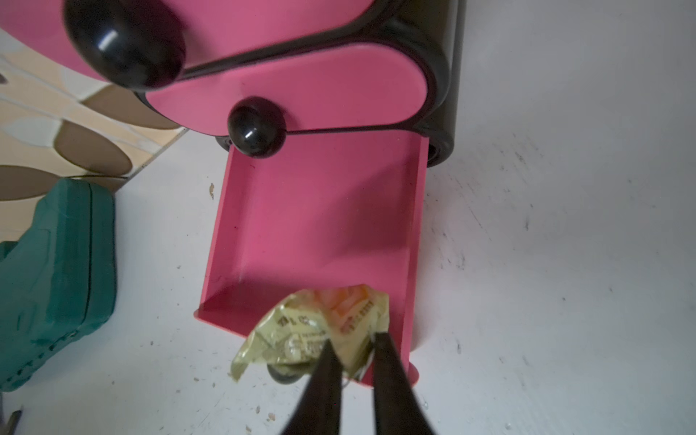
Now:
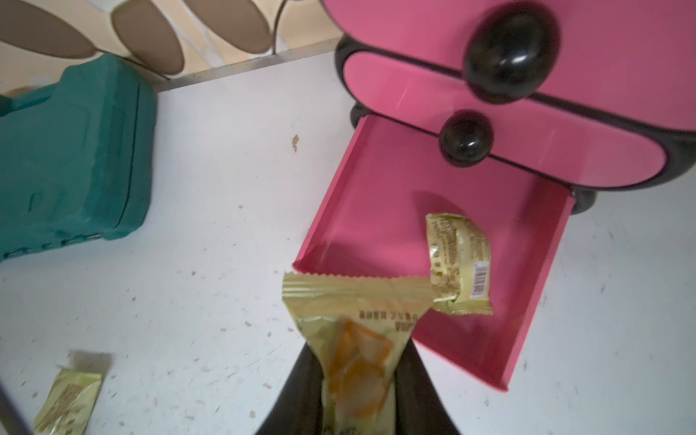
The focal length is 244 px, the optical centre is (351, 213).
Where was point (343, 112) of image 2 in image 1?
hidden
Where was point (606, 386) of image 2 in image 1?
[562, 344]
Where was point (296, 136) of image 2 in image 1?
[211, 184]
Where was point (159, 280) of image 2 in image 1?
[128, 358]
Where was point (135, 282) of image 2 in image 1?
[111, 366]
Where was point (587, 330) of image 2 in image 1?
[521, 281]
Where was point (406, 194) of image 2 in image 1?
[299, 201]
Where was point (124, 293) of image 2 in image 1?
[105, 379]
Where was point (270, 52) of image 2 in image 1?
hidden
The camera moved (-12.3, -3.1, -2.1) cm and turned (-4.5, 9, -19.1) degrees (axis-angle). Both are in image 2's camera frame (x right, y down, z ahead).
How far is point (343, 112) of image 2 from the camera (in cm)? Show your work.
Same point in image 1: hidden, so can't triangulate
Depth by eye ~ 27.9 cm
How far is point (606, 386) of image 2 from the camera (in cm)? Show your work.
Same point in image 1: (562, 344)
Lens distortion: small, but non-square pixels can throw off triangulation
Depth by eye ~ 18.6 cm
